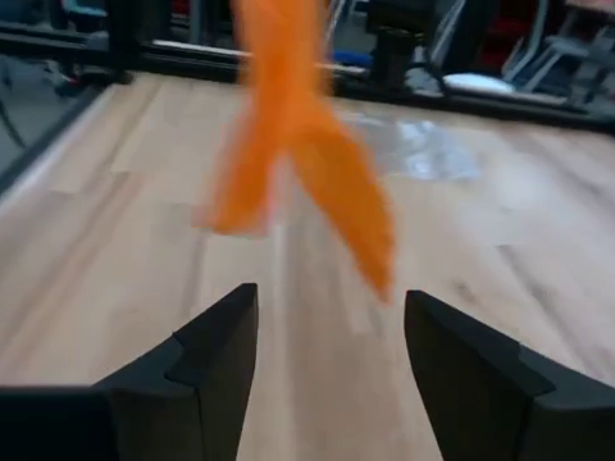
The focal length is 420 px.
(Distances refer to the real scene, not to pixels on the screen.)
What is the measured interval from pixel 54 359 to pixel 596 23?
418.8 centimetres

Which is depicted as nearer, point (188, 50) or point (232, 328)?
point (232, 328)

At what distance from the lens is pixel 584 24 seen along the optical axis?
3274 mm

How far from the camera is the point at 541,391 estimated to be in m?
0.06

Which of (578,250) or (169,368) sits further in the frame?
(578,250)

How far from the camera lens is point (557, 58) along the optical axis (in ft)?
9.75

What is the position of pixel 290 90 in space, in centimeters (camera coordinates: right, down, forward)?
(-0.5, -4.1, 12.0)

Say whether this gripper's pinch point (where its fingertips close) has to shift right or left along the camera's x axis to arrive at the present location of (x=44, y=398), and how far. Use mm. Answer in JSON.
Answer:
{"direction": "left", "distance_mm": 30}

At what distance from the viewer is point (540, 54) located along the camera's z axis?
306.8 centimetres

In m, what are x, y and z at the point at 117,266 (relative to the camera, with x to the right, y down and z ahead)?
(-0.111, 0.021, 0.238)

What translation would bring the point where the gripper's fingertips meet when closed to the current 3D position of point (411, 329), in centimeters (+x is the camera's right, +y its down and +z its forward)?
(1.7, 0.4, -1.1)

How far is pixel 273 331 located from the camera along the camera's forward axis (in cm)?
22.0

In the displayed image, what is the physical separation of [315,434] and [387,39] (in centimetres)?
51.3

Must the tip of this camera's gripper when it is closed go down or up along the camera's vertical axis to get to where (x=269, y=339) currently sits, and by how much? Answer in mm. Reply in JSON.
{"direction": "down", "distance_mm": 38}

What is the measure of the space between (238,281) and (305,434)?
99mm

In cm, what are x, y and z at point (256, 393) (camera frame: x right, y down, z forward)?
(-2.3, 7.5, 18.8)

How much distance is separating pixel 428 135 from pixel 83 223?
39.2 centimetres

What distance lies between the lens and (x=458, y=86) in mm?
641

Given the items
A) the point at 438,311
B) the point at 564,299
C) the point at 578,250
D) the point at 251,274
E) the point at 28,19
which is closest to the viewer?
the point at 438,311

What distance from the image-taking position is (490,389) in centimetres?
6.8

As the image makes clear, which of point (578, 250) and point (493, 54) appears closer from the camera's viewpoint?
point (578, 250)

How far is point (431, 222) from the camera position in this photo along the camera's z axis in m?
0.34

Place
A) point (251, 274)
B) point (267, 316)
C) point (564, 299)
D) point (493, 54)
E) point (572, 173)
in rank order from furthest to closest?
point (493, 54) → point (572, 173) → point (564, 299) → point (251, 274) → point (267, 316)

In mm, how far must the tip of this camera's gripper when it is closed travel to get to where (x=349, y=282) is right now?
155

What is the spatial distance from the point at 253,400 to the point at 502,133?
1.666 ft

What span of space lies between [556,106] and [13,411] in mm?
786

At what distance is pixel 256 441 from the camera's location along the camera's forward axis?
17.0cm
